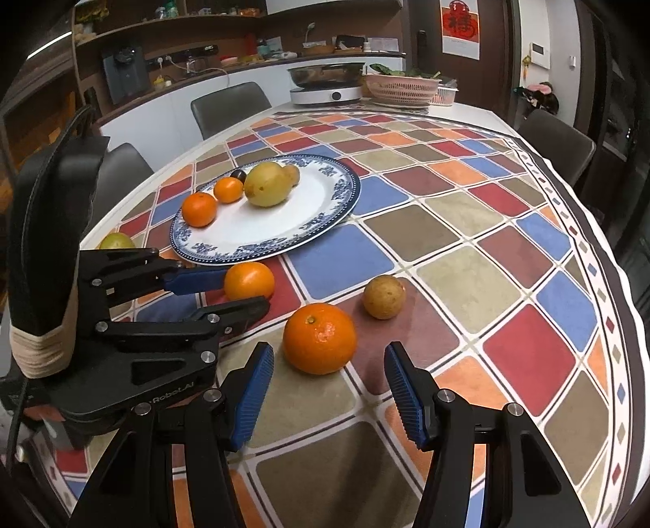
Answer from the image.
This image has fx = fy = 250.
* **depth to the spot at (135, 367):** 3.0 in.
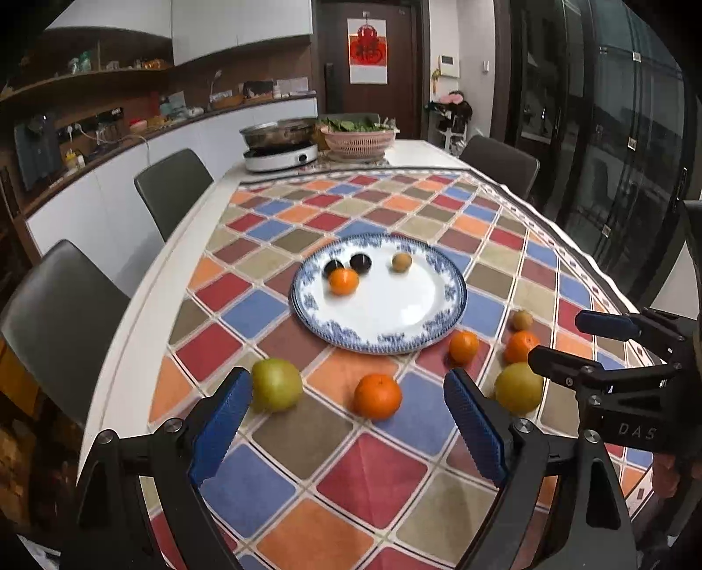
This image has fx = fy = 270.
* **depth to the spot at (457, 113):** 63.7 in.
